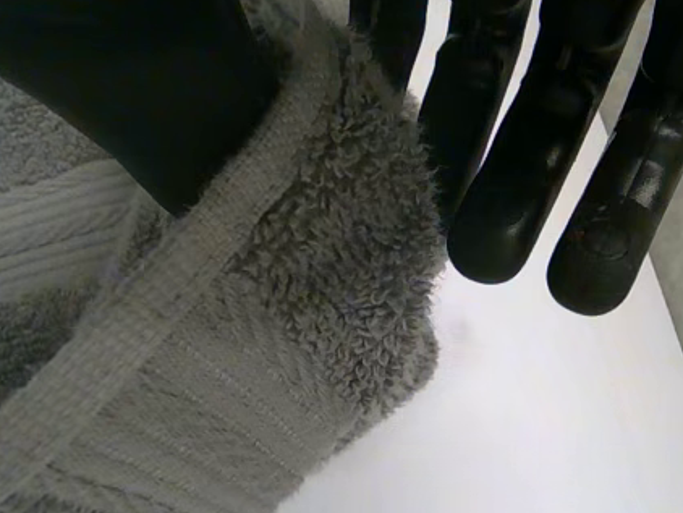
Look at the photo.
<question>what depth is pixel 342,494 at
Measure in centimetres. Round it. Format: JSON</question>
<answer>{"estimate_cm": 26}</answer>
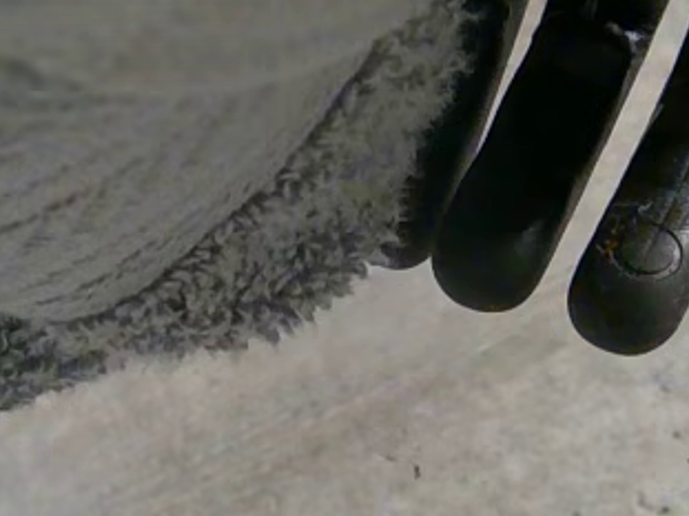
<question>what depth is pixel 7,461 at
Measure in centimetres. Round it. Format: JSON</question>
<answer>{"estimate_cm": 72}</answer>
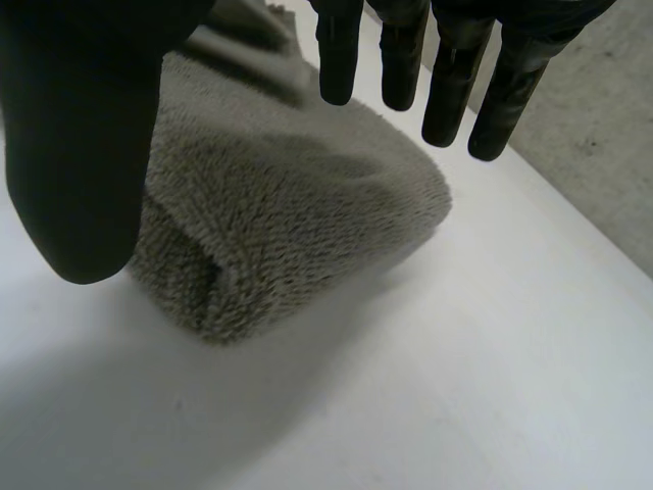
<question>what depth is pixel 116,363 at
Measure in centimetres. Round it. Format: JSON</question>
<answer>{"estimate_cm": 12}</answer>
